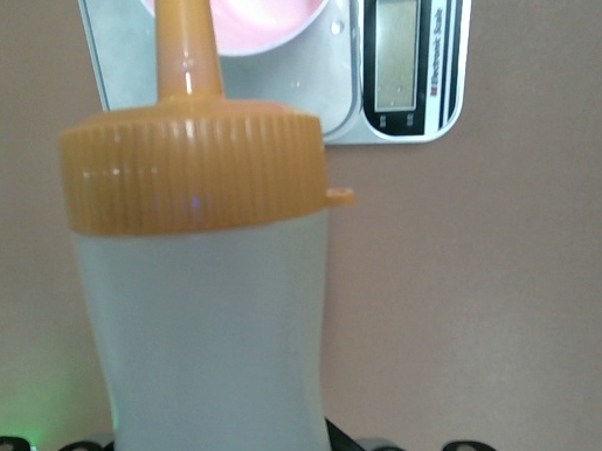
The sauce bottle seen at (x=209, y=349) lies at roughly 0.09 metres from the camera.
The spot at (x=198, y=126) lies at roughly 0.08 metres from the camera.
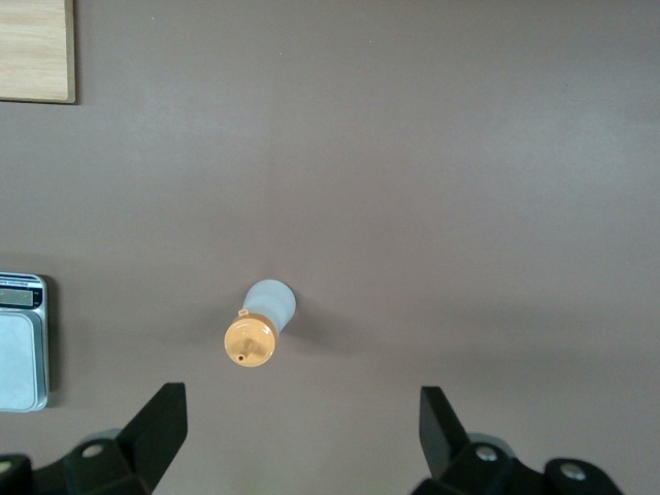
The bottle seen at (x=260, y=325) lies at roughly 0.41 metres from the camera.
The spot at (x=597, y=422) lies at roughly 0.58 metres from the camera.
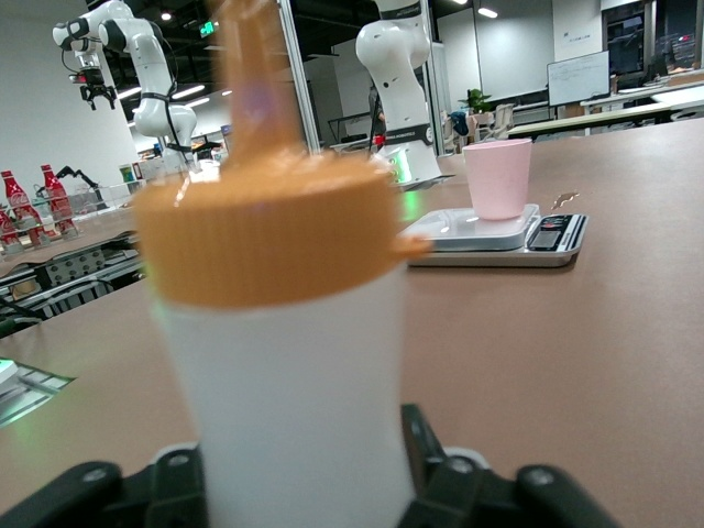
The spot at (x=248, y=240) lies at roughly 0.08 metres from the camera.
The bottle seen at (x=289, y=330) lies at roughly 0.08 metres from the camera.
